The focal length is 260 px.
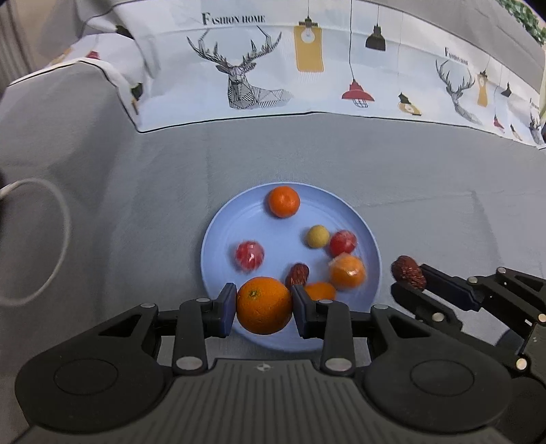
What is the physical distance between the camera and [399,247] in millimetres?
297

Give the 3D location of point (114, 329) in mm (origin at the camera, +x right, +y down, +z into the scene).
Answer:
(-54, 36, 74)

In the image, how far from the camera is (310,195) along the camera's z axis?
0.309m

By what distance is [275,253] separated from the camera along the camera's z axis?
281 mm

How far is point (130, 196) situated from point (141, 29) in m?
0.327

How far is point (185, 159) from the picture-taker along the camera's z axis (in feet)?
1.158

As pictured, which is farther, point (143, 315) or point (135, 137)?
point (135, 137)

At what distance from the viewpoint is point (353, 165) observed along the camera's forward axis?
0.367 meters

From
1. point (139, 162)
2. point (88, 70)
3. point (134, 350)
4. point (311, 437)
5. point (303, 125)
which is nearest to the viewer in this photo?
point (311, 437)

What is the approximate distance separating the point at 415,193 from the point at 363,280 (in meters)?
0.194

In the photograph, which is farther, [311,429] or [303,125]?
[303,125]

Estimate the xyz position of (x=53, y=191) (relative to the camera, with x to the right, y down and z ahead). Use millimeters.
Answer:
(-189, -32, 165)

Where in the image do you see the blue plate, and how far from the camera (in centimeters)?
(218,239), 27.3 centimeters

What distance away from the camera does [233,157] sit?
14.18 inches

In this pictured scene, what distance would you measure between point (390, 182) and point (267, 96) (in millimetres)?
273

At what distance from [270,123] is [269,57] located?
0.544ft

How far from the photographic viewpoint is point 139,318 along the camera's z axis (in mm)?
84

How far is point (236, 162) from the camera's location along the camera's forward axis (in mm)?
354
